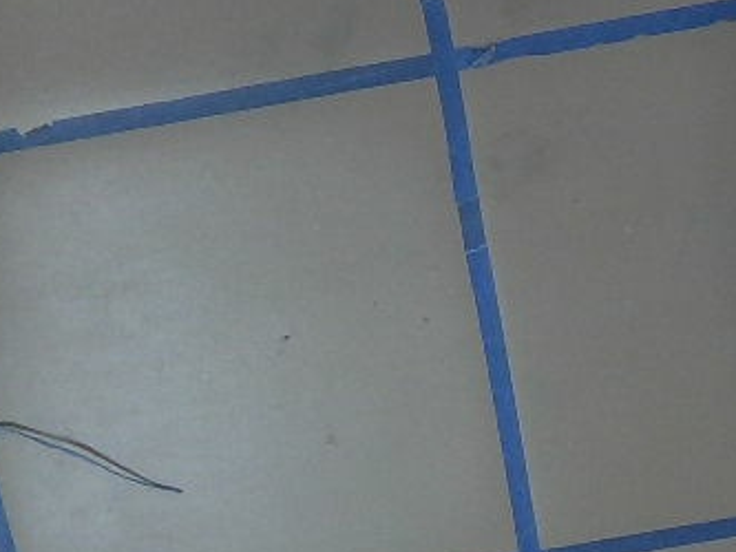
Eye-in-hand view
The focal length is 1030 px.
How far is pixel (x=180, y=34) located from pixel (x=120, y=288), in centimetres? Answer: Roughly 11.8 cm.
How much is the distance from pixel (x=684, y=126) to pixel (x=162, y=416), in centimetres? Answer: About 27.5 cm, straight-line.
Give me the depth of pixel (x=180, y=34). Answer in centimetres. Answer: 46.4 cm, roughly.
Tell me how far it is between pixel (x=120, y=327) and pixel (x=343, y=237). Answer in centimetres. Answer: approx 11.2 cm
